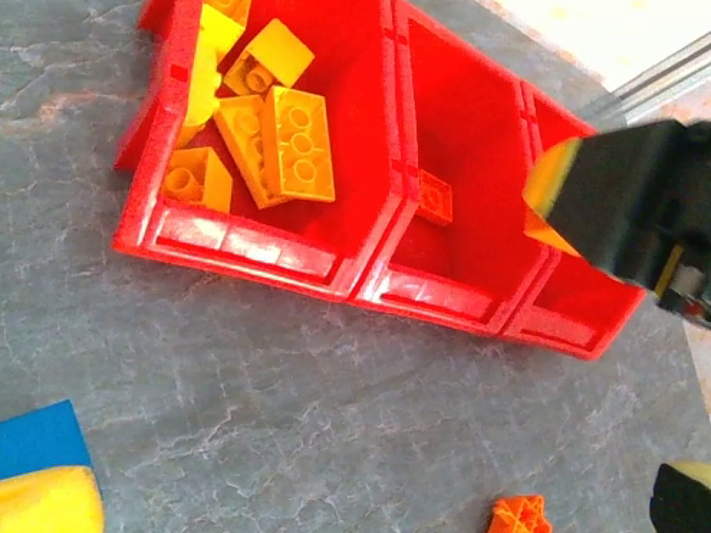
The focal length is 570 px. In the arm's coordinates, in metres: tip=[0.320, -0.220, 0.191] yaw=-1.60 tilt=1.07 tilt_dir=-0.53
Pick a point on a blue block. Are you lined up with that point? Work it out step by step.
Blue block: pixel (42, 440)
Spot straight below the gripper: (76, 522)
Error right in the picture: about -0.024 m
Error up in the picture: about 0.025 m
Picture right, in the arm's axes = (cos(yaw), sin(yaw)) = (cos(-1.60), sin(-1.60)) = (-0.029, -1.000)
Picture up, in the arm's axes = (-sin(yaw), cos(yaw)) = (1.000, -0.029)
Move = error right * picture right + error up * picture up = -0.024 * (-0.029, -1.000) + 0.025 * (1.000, -0.029) = (0.026, 0.023) m
Goal = tip + move = (0.320, -0.220) + (0.026, 0.023) = (0.346, -0.197) m
Distance to move = sqrt(0.026^2 + 0.023^2) = 0.035 m
Lined up (within 0.02 m)? 0.035 >= 0.02, so no
